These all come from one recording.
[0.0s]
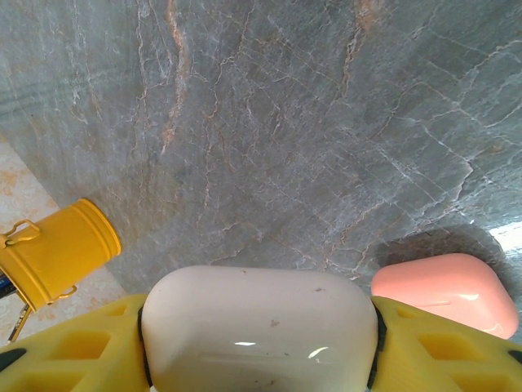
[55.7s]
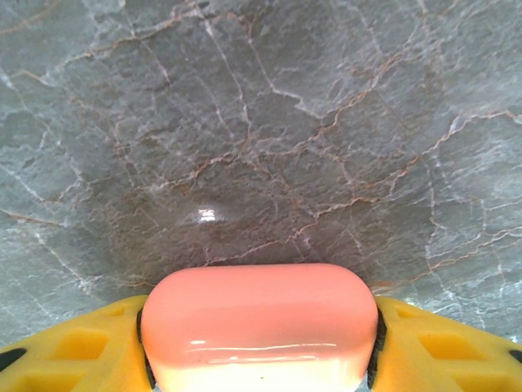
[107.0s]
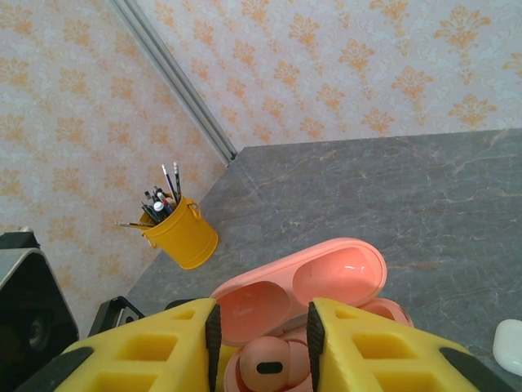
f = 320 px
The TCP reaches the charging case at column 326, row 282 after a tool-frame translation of 0.020 m to the right, 0.001 m up and 0.012 m forward.
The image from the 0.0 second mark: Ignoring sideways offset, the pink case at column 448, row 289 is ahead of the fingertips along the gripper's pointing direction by 0.038 m.
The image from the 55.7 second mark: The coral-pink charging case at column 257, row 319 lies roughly 0.024 m from the fingertips.
